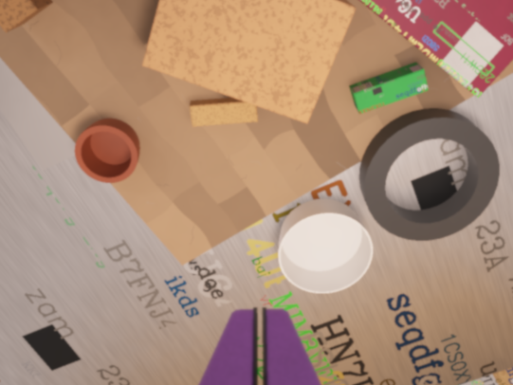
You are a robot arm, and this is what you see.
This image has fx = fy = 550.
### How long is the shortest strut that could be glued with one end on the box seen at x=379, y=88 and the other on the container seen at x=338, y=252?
3.2 inches

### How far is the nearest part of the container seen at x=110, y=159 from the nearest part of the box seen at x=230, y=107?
1.8 inches

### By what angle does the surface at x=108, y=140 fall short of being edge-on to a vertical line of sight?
90 deg

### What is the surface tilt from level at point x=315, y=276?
83 deg

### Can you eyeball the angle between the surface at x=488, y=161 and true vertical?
90 deg

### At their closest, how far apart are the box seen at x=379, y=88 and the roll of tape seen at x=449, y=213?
0.8 inches

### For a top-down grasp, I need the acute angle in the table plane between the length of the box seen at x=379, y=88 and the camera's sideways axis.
20 deg

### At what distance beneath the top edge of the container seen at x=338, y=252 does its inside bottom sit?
1.1 inches

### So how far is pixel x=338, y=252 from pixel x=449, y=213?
4.1 inches

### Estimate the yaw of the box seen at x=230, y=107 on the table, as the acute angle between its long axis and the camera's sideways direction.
5 deg

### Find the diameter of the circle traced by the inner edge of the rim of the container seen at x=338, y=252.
3.1 inches

